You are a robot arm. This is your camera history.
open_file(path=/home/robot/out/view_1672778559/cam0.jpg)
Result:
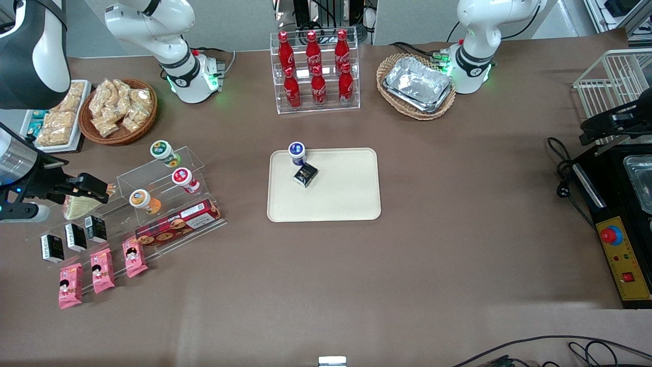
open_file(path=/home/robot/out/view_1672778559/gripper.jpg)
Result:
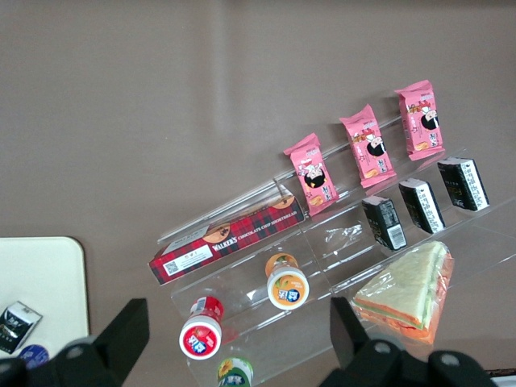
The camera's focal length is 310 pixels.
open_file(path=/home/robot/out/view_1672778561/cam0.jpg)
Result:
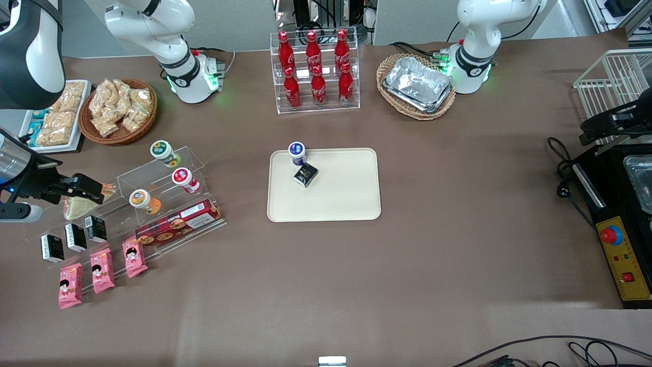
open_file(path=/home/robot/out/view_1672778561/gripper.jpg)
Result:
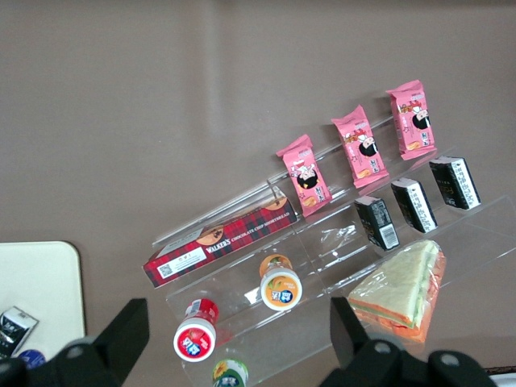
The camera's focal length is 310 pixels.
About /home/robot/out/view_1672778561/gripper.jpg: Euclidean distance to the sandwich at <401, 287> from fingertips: 281 mm
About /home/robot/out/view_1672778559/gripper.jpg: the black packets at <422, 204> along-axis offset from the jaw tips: 282 mm
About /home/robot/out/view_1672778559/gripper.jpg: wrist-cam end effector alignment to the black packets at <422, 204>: right 233 mm, then up 3 mm
